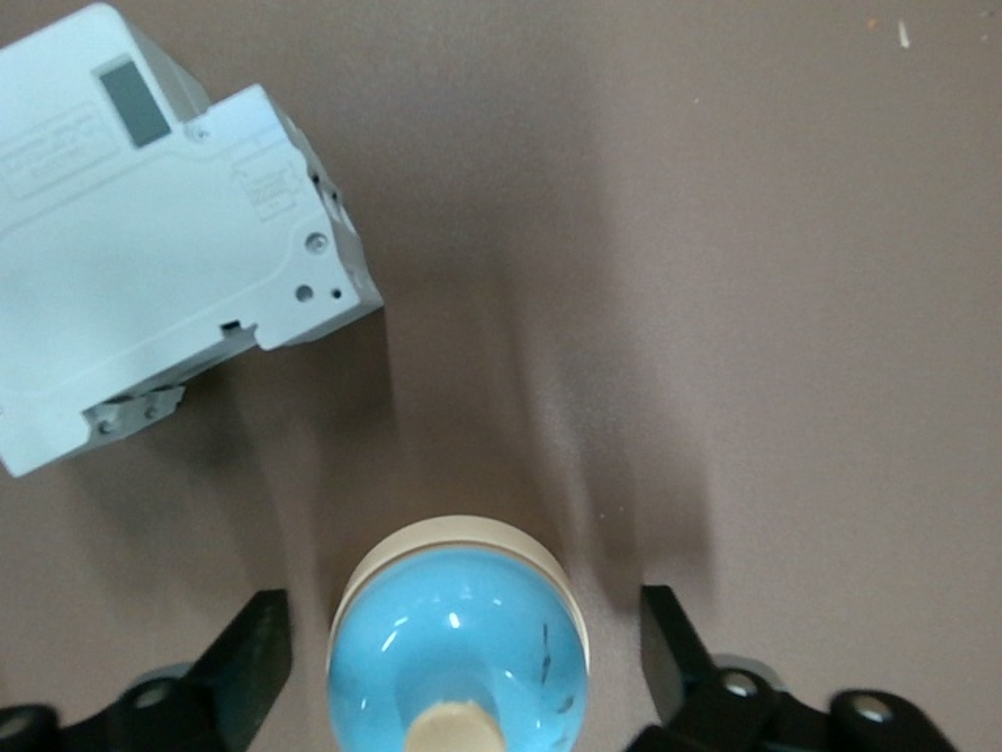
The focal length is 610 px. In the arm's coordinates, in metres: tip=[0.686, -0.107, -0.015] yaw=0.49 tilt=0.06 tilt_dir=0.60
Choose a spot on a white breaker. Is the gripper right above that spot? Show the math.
White breaker: at (179, 234)
Where the gripper would land: (464, 599)
Error right in the picture ≈ -0.049 m
Error up in the picture ≈ 0.092 m
Picture right, in the arm's axes = (cos(yaw), sin(yaw)) = (cos(0.49), sin(0.49)) = (0.882, 0.471)
Picture up, in the arm's axes = (-sin(yaw), cos(yaw)) = (-0.471, 0.882)
Move = error right * picture right + error up * picture up = -0.049 * (0.882, 0.471) + 0.092 * (-0.471, 0.882) = (-0.087, 0.058) m
Target = tip + move = (0.686, -0.107) + (-0.087, 0.058) = (0.599, -0.049) m
Distance to move = sqrt((-0.087)^2 + 0.058^2) = 0.105 m
Lined up (within 0.02 m)? 0.105 >= 0.02, so no
